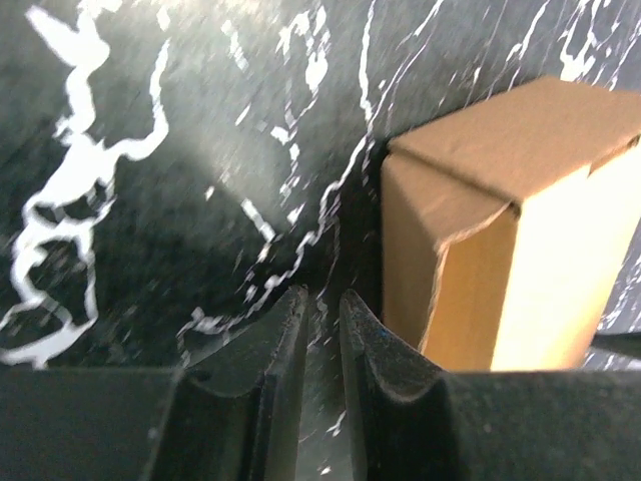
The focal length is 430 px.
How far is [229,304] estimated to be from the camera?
0.136 meters

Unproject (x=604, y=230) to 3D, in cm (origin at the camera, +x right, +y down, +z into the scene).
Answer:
(10.3, -0.3, 15.3)

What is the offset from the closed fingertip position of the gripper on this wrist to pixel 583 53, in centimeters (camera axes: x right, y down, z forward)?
(11.5, -10.1, 3.7)

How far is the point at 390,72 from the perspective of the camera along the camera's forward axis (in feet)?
0.429

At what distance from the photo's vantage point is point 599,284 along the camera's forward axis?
6.98 inches

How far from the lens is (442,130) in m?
0.142

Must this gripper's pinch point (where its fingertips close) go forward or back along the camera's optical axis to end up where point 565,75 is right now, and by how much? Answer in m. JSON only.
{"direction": "forward", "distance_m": 0.037}

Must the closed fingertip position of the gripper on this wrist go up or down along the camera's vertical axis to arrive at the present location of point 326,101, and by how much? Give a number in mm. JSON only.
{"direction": "up", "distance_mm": 58}

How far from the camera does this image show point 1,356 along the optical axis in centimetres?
10.3

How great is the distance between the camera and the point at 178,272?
0.395ft

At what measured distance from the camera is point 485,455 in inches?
1.17

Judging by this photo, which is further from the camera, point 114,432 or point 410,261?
point 410,261

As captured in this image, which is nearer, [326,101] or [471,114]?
[326,101]

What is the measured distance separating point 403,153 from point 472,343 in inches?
2.64

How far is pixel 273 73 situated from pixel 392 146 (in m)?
0.049

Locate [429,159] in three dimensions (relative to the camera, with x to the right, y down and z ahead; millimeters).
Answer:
(33, -24, 131)

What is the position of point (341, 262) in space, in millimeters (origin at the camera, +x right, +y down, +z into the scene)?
(8, 8, 157)

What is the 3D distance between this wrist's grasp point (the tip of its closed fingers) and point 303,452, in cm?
9.8

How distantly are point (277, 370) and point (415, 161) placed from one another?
0.270 feet

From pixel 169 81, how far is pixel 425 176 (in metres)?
0.074

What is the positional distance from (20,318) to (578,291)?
0.596 feet

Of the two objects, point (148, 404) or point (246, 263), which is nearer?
point (148, 404)

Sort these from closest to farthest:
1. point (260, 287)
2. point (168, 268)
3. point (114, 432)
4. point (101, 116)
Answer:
point (114, 432)
point (101, 116)
point (168, 268)
point (260, 287)

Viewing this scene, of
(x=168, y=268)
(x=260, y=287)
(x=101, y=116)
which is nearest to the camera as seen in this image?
(x=101, y=116)

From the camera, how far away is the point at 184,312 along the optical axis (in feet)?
0.419

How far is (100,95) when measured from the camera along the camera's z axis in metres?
0.091
